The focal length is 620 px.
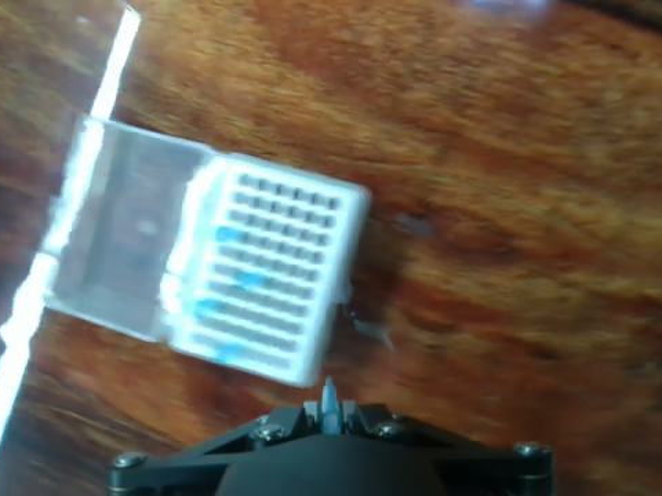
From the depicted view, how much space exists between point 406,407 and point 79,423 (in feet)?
0.734

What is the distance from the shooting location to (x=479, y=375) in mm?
404

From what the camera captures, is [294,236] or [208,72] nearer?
[294,236]

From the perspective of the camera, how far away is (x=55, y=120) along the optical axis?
42.1cm

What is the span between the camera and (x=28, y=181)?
42.5cm

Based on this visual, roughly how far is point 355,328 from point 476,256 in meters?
0.092

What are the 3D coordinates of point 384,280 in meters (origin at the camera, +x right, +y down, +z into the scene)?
(0.035, 0.021, 0.406)

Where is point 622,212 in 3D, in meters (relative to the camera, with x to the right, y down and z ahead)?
(0.183, -0.022, 0.389)

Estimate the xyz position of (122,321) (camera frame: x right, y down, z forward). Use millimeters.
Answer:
(-141, 50, 425)

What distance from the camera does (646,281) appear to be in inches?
15.38

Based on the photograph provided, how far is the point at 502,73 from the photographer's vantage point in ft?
1.283

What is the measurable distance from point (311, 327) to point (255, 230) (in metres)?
0.063

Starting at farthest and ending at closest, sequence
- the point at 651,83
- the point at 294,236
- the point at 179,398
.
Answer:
the point at 179,398 → the point at 651,83 → the point at 294,236

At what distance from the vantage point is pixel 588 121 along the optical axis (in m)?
0.388

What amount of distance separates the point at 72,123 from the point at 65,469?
237mm

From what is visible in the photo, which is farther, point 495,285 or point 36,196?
point 36,196

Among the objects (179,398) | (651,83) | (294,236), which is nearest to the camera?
(294,236)

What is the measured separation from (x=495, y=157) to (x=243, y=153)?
0.163m

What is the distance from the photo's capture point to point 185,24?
408 millimetres

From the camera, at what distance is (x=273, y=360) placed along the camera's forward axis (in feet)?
1.169

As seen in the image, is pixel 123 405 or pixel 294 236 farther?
pixel 123 405

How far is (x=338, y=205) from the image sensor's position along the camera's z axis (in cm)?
34.9

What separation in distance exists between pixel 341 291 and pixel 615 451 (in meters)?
0.203
